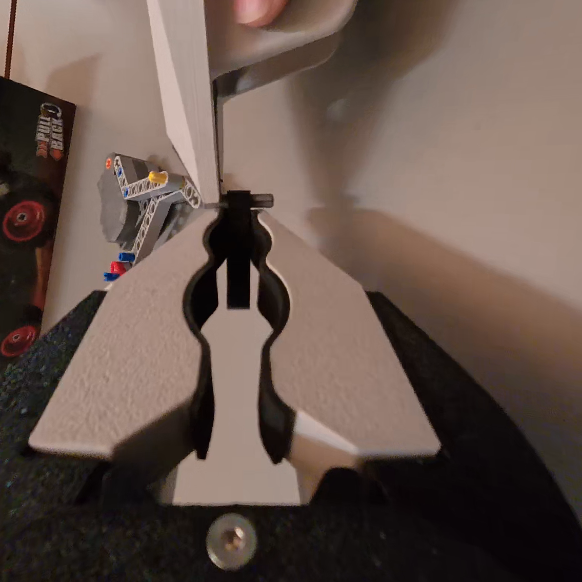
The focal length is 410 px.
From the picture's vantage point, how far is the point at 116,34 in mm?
271

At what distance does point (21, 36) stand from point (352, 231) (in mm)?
464

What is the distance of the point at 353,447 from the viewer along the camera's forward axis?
69 mm

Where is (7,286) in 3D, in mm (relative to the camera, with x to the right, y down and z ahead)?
(-220, -4, 293)

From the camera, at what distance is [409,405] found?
7.6 cm

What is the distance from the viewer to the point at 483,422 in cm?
7.6

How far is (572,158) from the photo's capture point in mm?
124

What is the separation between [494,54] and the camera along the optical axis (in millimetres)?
135

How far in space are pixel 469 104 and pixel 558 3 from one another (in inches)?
1.31

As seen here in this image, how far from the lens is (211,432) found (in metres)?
0.19

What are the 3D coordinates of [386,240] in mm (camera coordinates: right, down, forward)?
(33, -19, 154)

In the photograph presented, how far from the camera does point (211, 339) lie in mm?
204

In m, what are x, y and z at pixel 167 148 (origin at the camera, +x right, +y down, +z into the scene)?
(-0.074, -0.085, 0.231)

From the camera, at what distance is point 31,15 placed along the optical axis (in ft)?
1.23
